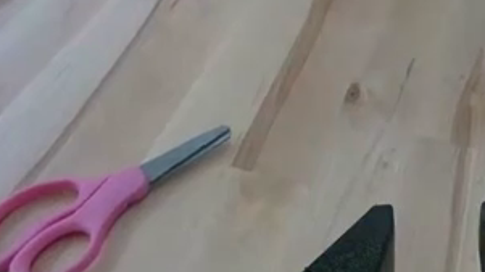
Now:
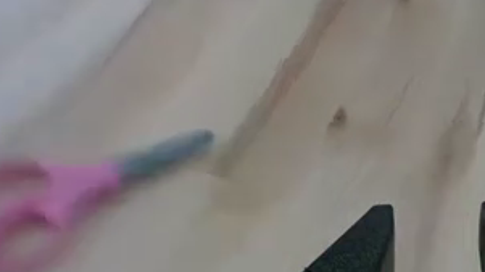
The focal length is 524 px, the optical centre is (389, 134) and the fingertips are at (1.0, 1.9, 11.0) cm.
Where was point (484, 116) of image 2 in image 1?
out of view
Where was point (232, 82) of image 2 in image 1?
[244, 74]
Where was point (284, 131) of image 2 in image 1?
[300, 114]
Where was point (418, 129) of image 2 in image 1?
[433, 94]
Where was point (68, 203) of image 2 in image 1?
[99, 215]
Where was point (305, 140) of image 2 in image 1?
[322, 121]
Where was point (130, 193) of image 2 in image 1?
[160, 195]
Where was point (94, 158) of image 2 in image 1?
[120, 167]
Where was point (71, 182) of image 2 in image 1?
[100, 194]
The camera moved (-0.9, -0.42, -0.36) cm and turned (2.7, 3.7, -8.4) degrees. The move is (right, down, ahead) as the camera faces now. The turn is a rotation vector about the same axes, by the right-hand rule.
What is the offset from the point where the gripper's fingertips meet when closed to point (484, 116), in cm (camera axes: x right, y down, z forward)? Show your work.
Same point in image 1: out of view, so can't triangulate
Estimated depth ~ 34.2 cm
Right of the camera = (x - centre x) * depth / focal length = (484 - 389) * 34.2 / 524 = 6.2 cm
Down from the camera = (y - centre y) * depth / focal length = (116 - 134) * 34.2 / 524 = -1.2 cm
From the fingertips = (right, down, depth) - fingertips = (6.2, -1.2, 34.2) - (1.0, 1.9, 11.0) = (5.2, -3.1, 23.2) cm
Would the fingertips close on that exact spot? no
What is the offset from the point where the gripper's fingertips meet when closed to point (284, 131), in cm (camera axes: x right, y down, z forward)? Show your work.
Same point in image 1: (300, 114)
Lens distortion: small
Corrected for the turn = (300, 114) rotated by (-2.7, -3.7, 8.4) degrees = (267, 123)
Disparity in x = 267 - 284 = -17 px
Pixels from centre = 267 - 389 = -122 px
Depth = (focal length * move right - pixels from centre * move ahead) / disparity = (524 * (-0.9) - (-122) * (-0.36)) / (-17) = (-471.6 - 43.92) / (-17) = -515.52 / (-17) = 30.3 cm
Right of the camera = (x - centre x) * depth / focal length = (284 - 389) * 30.3 / 524 = -6.1 cm
Down from the camera = (y - centre y) * depth / focal length = (131 - 134) * 30.3 / 524 = -0.2 cm
From the fingertips = (right, down, depth) - fingertips = (-6.1, -0.2, 30.3) - (1.0, 1.9, 11.0) = (-7.1, -2.1, 19.3) cm
Would the fingertips close on that exact spot? no
